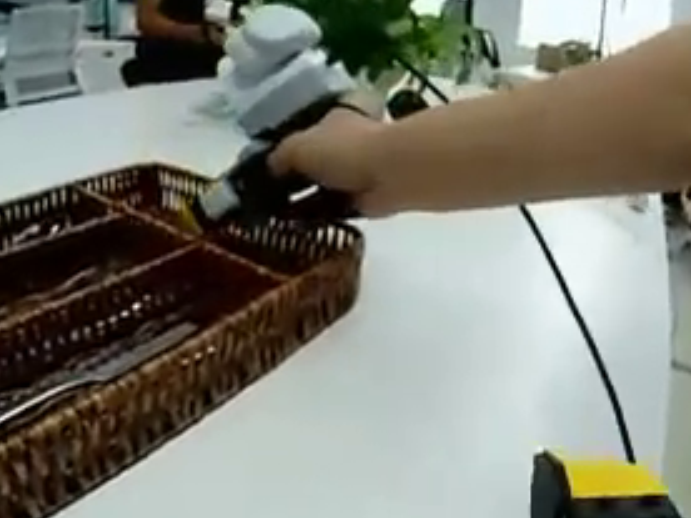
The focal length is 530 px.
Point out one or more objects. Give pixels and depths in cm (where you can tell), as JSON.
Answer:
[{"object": "basket", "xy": [118, 404], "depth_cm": 20.9}, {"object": "black cable", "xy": [577, 314]}]

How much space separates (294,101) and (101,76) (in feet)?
9.137

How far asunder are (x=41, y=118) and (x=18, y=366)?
0.792 m

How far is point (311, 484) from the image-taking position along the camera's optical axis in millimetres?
240

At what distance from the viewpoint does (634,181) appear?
0.249m

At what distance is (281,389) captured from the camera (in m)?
0.300

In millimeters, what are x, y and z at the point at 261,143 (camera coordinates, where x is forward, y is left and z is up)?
(325, 51, 72)

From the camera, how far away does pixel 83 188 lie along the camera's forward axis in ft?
1.335

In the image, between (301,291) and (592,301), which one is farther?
(592,301)

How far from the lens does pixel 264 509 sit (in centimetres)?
22.2

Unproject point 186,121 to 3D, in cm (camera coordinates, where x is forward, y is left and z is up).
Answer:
(90.0, 28.0, 24.9)

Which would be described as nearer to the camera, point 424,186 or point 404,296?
point 424,186

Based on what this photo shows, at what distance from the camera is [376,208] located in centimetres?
31.8

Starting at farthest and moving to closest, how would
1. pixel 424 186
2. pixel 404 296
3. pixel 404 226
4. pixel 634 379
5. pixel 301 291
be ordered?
pixel 404 226
pixel 404 296
pixel 634 379
pixel 301 291
pixel 424 186

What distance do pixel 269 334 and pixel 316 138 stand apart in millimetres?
116

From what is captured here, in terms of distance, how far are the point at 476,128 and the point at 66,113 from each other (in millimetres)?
906

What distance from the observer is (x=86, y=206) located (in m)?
0.404

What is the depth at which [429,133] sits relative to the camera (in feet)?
0.912
